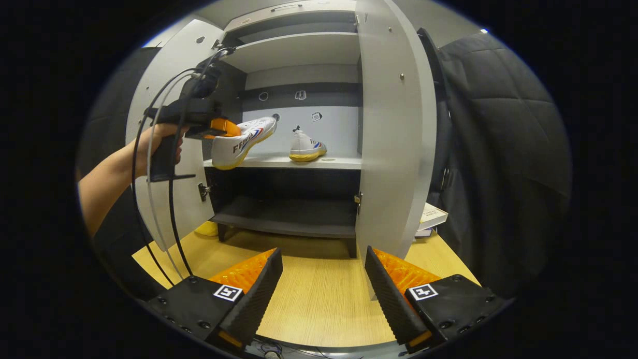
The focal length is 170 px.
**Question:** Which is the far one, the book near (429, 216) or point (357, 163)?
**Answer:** the book near (429, 216)

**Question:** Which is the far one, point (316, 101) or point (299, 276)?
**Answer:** point (316, 101)

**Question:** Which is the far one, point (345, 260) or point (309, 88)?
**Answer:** point (309, 88)

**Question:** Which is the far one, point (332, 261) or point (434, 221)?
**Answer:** point (434, 221)

